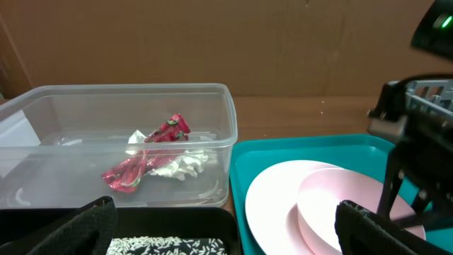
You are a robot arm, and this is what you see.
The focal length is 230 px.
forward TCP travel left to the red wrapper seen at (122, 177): 0.147 m.
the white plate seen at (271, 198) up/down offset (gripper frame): Down: 0.139 m.
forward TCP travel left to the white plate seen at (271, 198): 0.155 m.
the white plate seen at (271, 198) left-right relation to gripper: Right.
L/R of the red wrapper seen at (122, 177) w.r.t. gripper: Left.
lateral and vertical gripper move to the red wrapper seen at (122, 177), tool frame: Left: 0.124 m, down: 0.100 m.
